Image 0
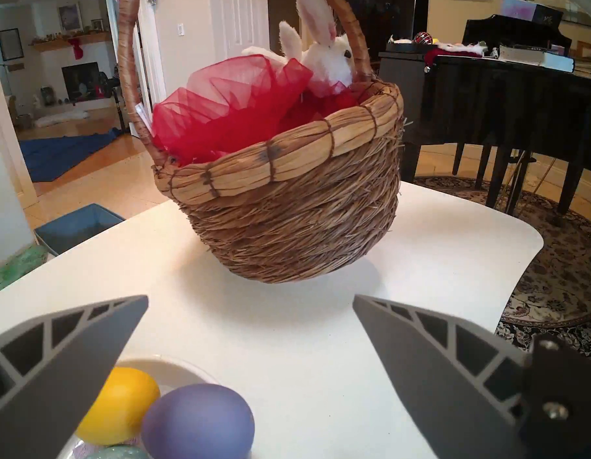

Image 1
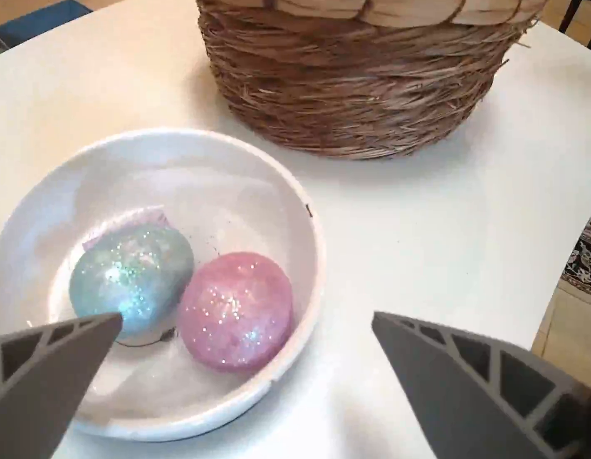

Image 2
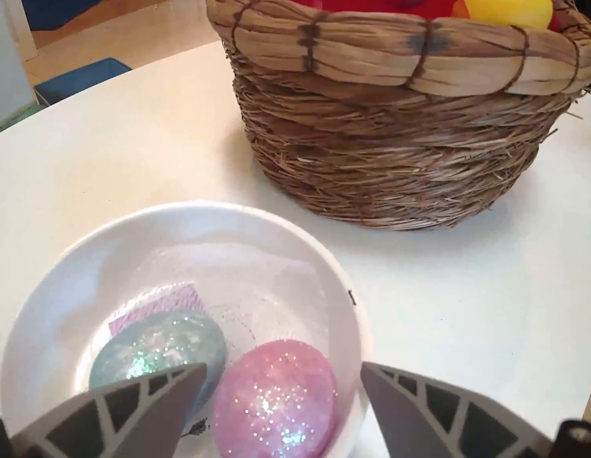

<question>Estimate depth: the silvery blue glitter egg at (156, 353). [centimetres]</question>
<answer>12.5 centimetres</answer>
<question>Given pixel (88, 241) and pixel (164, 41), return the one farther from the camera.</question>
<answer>pixel (164, 41)</answer>
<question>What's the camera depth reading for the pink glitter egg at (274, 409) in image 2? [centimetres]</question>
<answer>11.0 centimetres</answer>
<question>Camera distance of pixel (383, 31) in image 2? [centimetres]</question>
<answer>14.8 centimetres</answer>
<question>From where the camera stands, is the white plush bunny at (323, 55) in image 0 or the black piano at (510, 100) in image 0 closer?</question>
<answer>the white plush bunny</answer>
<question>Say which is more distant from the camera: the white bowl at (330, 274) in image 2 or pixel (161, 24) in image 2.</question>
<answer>pixel (161, 24) in image 2</answer>
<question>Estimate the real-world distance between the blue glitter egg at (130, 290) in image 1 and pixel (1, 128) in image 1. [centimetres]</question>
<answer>21.3 centimetres</answer>
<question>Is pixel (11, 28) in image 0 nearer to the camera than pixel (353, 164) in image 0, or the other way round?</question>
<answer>pixel (353, 164) in image 0</answer>
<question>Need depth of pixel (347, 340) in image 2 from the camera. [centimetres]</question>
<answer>14.4 centimetres</answer>
